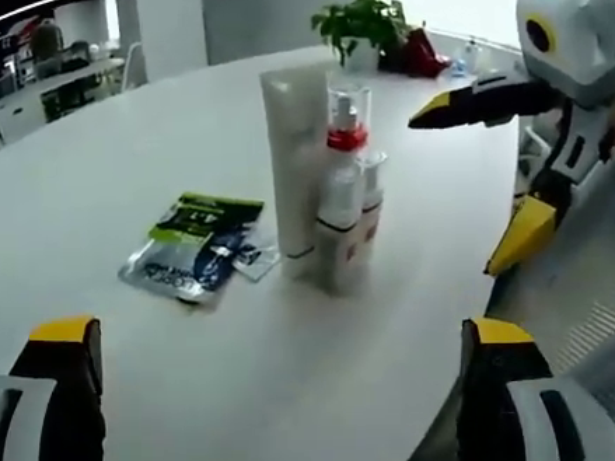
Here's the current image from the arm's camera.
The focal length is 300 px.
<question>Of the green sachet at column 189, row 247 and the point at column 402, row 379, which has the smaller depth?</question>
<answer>Closer: the point at column 402, row 379</answer>
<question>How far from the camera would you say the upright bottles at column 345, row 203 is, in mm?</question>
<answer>205 mm.</answer>
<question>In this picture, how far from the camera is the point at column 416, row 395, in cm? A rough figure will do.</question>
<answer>Around 19 cm.</answer>
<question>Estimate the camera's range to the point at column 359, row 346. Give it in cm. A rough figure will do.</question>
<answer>Estimated at 23 cm.</answer>
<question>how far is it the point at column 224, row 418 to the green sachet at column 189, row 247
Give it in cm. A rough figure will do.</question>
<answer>It's about 18 cm.</answer>
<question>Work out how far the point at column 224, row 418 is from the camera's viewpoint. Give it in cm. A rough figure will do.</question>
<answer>The depth is 18 cm.</answer>
